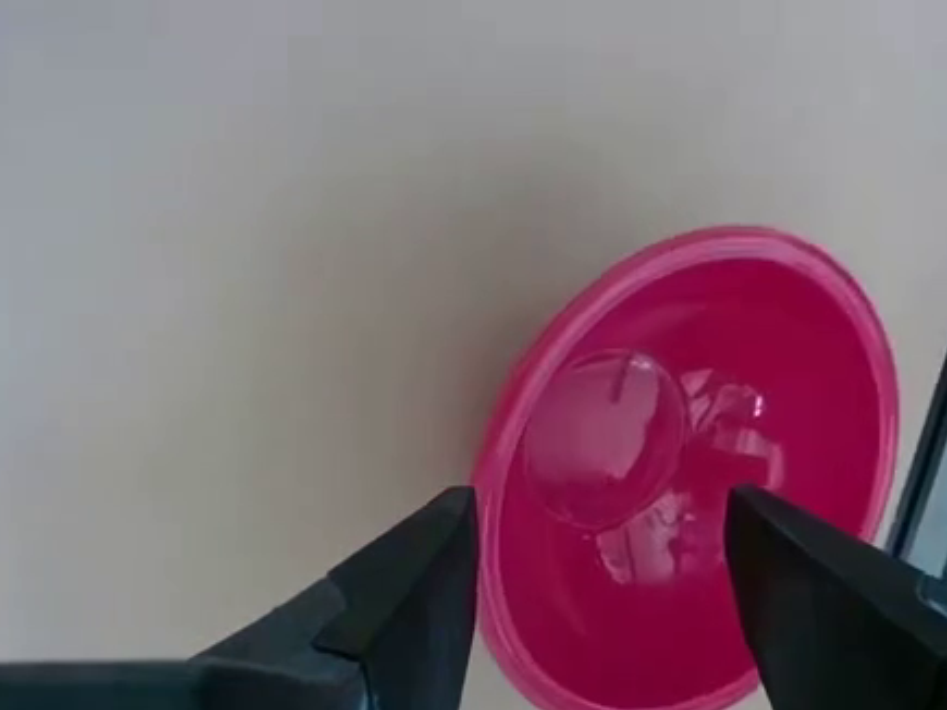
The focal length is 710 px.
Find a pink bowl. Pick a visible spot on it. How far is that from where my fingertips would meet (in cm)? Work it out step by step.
Where the fingertips would meet: at (602, 521), depth ≈ 11.0 cm
Pink bowl: at (702, 382), depth ≈ 17.0 cm
Ahead = object depth - fingertip depth = 17.0 - 11.0 = 6.0 cm
Right of the fingertips ≈ 2.9 cm
Down from the fingertips ≈ -2.3 cm
Straight-line distance = √(ahead² + right² + down²) = √(6.0² + 2.9² + (-2.3)²) = 7.0 cm
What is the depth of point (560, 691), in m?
0.130
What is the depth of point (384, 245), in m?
0.163
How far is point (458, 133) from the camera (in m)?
0.165
